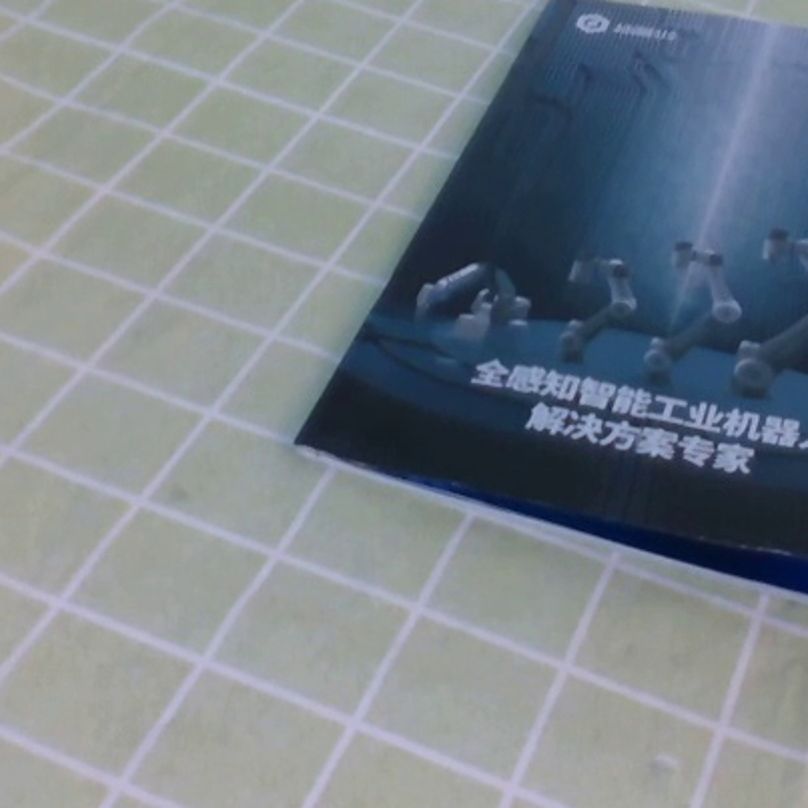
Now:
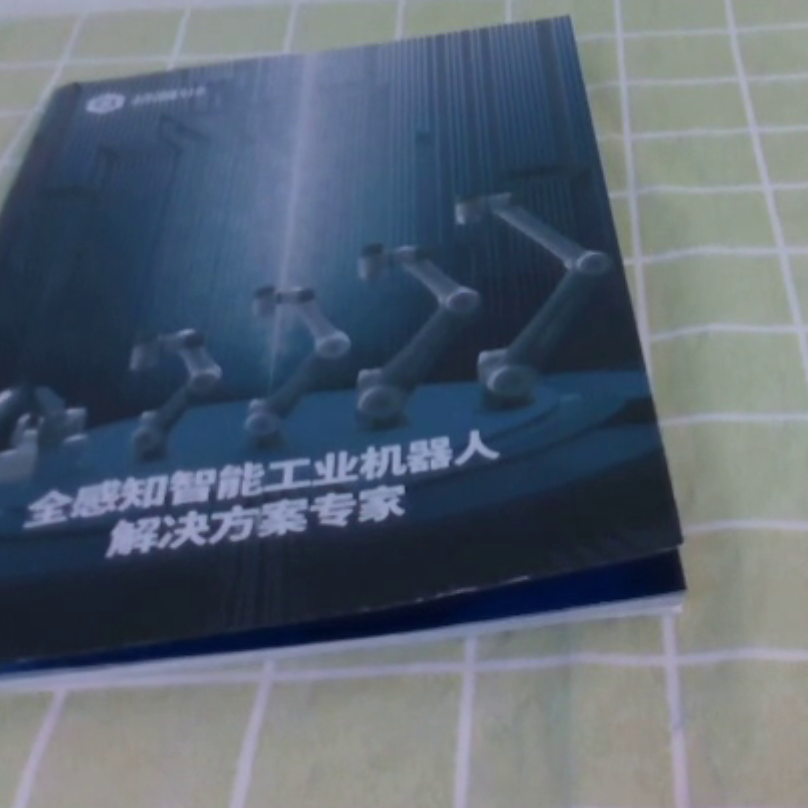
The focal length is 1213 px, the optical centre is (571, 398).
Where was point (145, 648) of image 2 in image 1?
[536, 508]
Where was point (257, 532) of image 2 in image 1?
[635, 448]
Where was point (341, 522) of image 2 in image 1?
[699, 462]
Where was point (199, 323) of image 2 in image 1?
[628, 257]
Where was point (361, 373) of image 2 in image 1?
[743, 343]
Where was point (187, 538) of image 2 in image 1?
[584, 434]
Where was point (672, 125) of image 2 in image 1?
out of view
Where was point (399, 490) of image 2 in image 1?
[750, 452]
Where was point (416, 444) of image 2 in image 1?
[772, 418]
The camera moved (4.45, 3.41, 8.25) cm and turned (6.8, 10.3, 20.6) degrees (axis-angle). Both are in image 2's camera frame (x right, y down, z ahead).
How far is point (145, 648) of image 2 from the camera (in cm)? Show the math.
Match in image 1: (536, 508)
Lens distortion: small
Corrected for the turn = (536, 508) rotated by (-6.8, -10.3, -20.6) degrees = (385, 701)
Shift in x = 385 - 145 = 240 px
Pixels from centre = 385 - 571 = -186 px
Depth = (focal length * move right - pixels from centre * move ahead) / shift = (1213 * 4.45 - (-186) * 8.25) / 240 = (5397.85 - (-1534.5)) / 240 = 6932.35 / 240 = 28.9 cm
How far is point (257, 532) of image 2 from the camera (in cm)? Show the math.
Match in image 1: (635, 448)
Lens distortion: small
Corrected for the turn = (635, 448) rotated by (-6.8, -10.3, -20.6) degrees = (460, 605)
Shift in x = 460 - 257 = 203 px
Pixels from centre = 460 - 571 = -111 px
Depth = (focal length * move right - pixels from centre * move ahead) / shift = (1213 * 4.45 - (-111) * 8.25) / 203 = (5397.85 - (-915.75)) / 203 = 6313.6 / 203 = 31.1 cm
